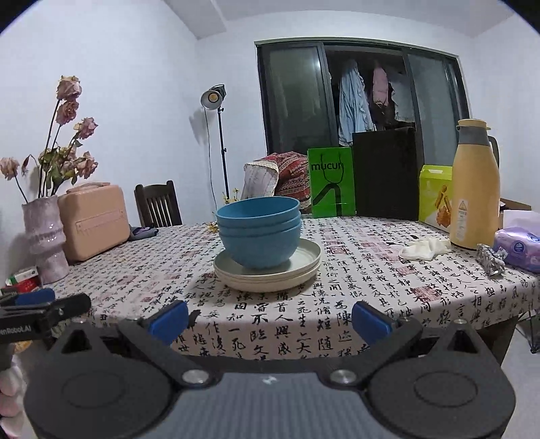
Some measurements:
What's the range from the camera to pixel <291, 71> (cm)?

218

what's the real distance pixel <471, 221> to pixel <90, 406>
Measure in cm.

71

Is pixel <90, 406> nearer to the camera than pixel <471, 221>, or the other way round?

pixel <90, 406>

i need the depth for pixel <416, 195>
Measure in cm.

80

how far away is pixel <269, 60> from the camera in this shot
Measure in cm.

215

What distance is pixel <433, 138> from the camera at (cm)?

220

